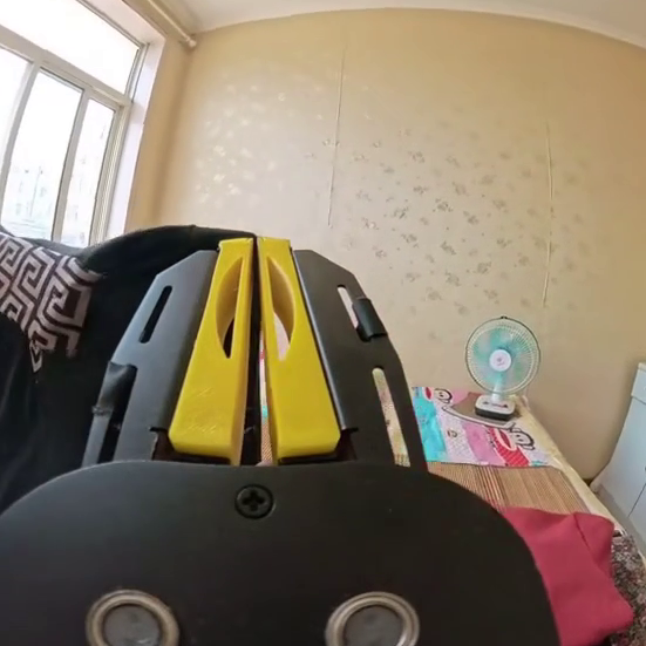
Report the depth value at the point at [42, 225]. A rough figure will do.
Approximately 1.5 meters.
Can you tell how far the point at [172, 69] is from the camera? A rough figure will do.
That's 1.8 meters.
What's the distance between the point at [42, 225] and the point at [172, 69]? A rough figure will do.
Roughly 1.6 meters.
